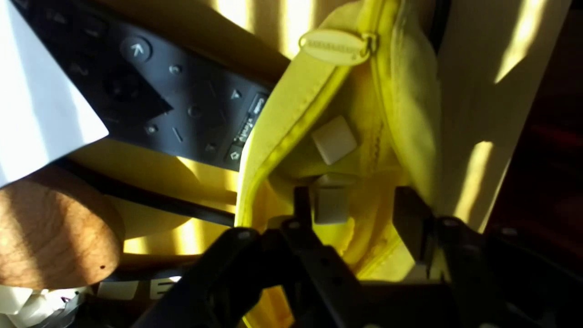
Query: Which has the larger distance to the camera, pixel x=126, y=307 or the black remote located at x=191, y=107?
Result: pixel x=126, y=307
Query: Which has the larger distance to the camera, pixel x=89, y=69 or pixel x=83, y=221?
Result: pixel x=83, y=221
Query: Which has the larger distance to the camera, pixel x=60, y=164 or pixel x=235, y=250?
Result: pixel x=60, y=164
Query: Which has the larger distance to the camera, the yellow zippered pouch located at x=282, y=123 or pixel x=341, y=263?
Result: the yellow zippered pouch located at x=282, y=123
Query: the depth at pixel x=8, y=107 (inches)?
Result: 4.0 inches
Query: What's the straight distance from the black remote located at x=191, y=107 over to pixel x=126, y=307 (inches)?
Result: 5.1 inches
